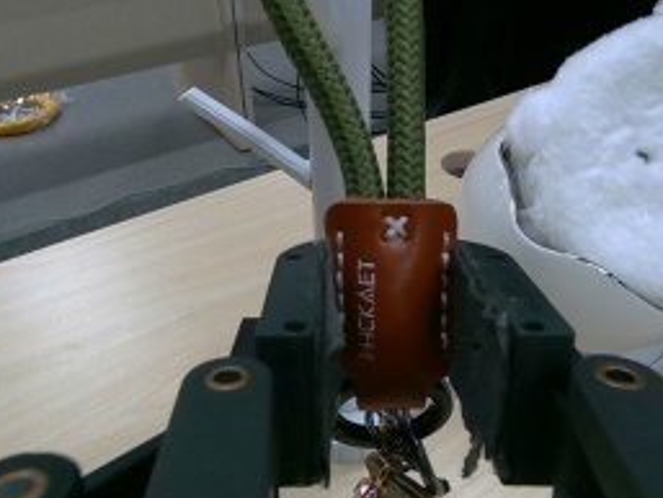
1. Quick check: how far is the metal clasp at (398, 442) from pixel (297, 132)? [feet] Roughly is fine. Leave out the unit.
6
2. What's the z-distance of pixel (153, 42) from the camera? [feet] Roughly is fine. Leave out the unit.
5
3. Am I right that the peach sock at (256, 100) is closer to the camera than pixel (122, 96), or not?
Not in the image.
